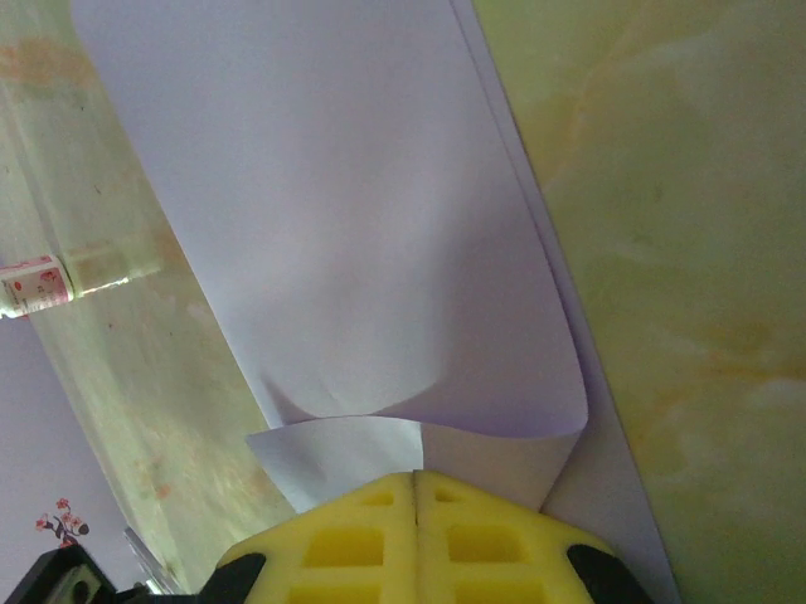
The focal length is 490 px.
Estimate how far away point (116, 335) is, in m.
0.245
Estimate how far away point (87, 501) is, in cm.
62.4
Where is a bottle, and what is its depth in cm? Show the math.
Pixel: (38, 283)
Edges: (73, 250), (86, 295)
Size in pixels = √((86 - 73)² + (295 - 250)²) = 47 px
Actual size ≈ 2.5 cm
Distance from the camera = focal length × actual size / size in pixels = 490 × 2.5 / 47 = 26.1 cm
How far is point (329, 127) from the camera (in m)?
0.076
